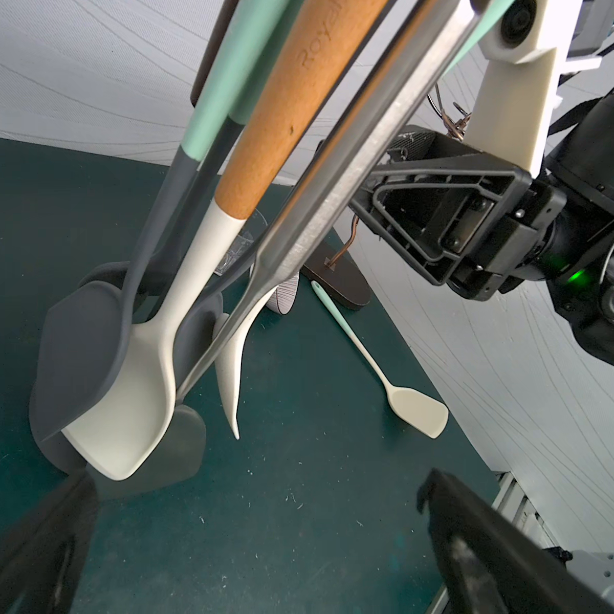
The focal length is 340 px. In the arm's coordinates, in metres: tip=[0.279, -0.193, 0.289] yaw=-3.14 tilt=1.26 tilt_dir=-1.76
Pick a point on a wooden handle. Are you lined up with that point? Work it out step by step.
Wooden handle: pixel (330, 28)
Going straight down, the gripper lands at: (83, 582)
Error right in the image ≈ -0.024 m (measured in the arm's xy plane; from this camera angle, the point appears right of the landing spot)
Error up in the image ≈ 0.092 m
Image right, in the arm's axes = (cos(yaw), sin(yaw)) = (cos(-3.14), sin(-3.14)) = (-1.000, -0.002)
Image up, in the arm's axes = (-sin(yaw), cos(yaw)) = (0.002, -1.000)
Move = error right × image right + error up × image up = -0.024 × (-1.000, -0.002) + 0.092 × (0.002, -1.000) = (0.024, -0.092) m
Target = tip + move = (0.279, -0.193) + (0.024, -0.092) = (0.303, -0.285) m
Length of the move = √(0.024² + (-0.092)²) = 0.095 m
Lined up (within 0.02 m)? 0.095 ≥ 0.02, so no
